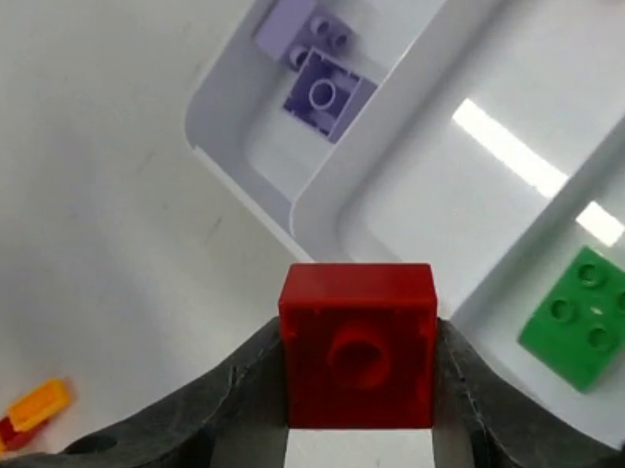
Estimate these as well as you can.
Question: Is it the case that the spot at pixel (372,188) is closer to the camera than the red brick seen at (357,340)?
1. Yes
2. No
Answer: 2

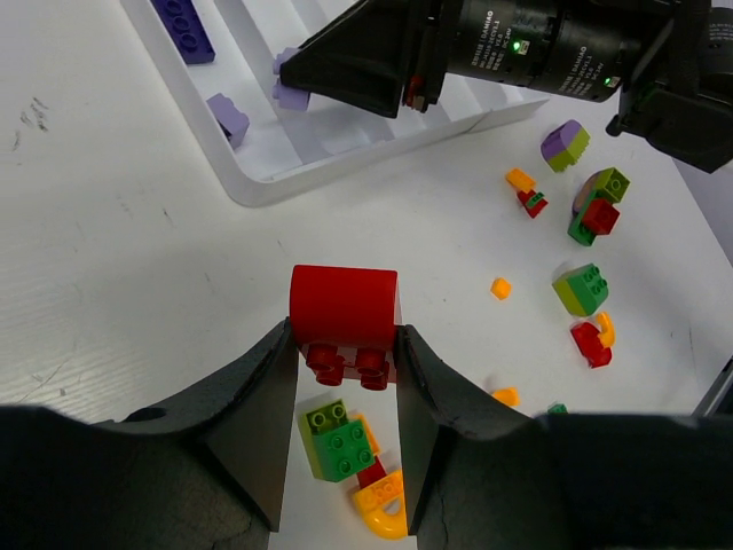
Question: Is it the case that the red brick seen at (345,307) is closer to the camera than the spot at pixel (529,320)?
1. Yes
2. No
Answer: 1

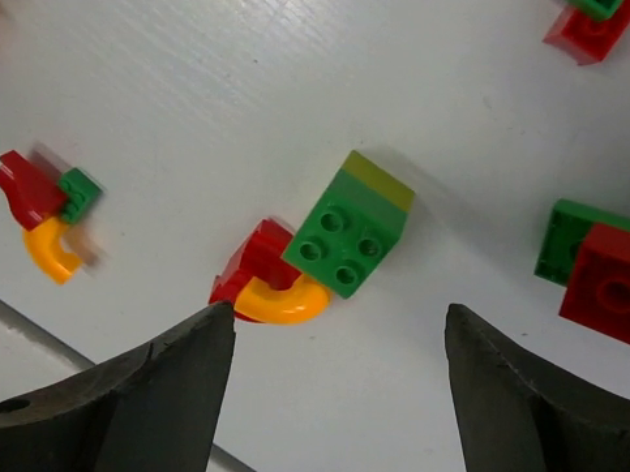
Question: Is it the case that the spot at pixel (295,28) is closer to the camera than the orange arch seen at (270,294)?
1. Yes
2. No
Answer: 1

